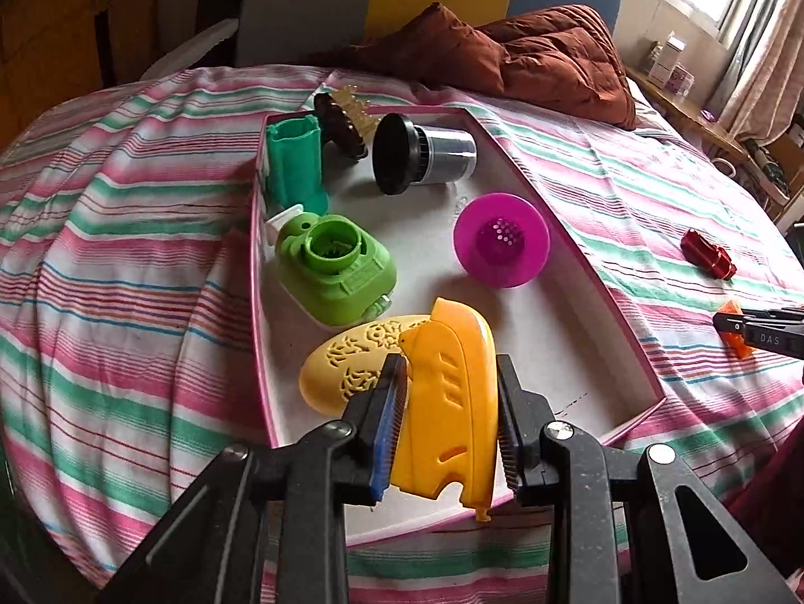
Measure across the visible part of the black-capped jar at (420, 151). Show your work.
True size ≈ 7.8 cm
Edge pixels: (371, 156), (476, 147)
Apparent size = √((476 − 371)² + (156 − 147)²) = 105 px
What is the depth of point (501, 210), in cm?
19.7
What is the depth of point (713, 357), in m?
0.227
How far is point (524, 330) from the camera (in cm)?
19.9
